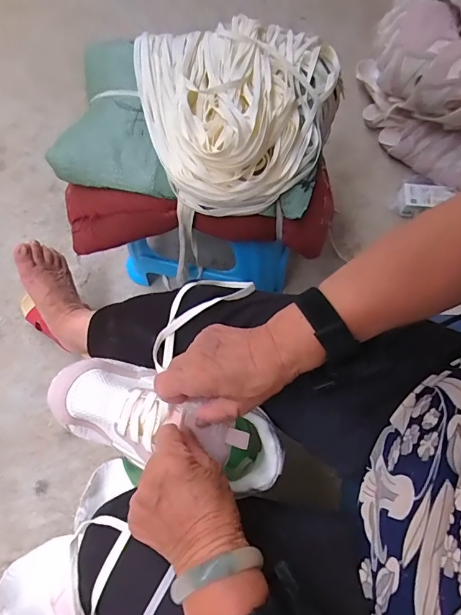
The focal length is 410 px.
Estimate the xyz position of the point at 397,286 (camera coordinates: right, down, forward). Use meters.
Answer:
(0.117, -0.015, 0.291)

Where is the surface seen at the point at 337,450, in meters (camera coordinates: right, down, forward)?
(0.103, 0.138, 0.400)

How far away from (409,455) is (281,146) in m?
0.37

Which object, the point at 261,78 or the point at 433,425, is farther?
the point at 261,78

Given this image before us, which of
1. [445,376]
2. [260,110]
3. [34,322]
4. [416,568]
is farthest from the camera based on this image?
[34,322]

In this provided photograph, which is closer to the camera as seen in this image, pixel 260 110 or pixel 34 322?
pixel 260 110

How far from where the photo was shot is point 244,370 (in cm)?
32.6

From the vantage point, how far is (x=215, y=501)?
0.30m

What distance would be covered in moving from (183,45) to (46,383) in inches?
23.64

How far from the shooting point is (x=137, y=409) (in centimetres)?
38.3

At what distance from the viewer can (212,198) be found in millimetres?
504

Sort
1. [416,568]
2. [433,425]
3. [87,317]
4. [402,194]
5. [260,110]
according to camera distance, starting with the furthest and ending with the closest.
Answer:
[402,194] → [87,317] → [260,110] → [433,425] → [416,568]

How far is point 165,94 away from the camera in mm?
521

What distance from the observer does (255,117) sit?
1.568ft

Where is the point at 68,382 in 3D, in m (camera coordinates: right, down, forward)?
(-0.154, 0.072, 0.391)

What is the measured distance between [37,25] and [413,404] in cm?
129.1

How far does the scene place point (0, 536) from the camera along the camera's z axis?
67.1cm

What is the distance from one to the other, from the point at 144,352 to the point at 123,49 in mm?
417

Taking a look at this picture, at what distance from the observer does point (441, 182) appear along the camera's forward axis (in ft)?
2.93

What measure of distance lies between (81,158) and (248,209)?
222mm

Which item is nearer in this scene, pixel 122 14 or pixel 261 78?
pixel 261 78

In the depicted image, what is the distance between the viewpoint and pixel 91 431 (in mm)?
407

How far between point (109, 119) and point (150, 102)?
0.06m
